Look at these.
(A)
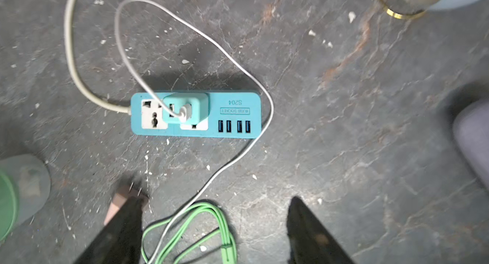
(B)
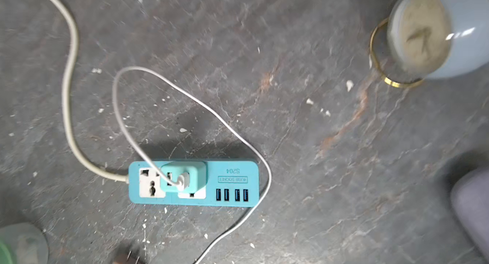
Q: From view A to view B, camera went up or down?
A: Up
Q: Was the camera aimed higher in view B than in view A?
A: Yes
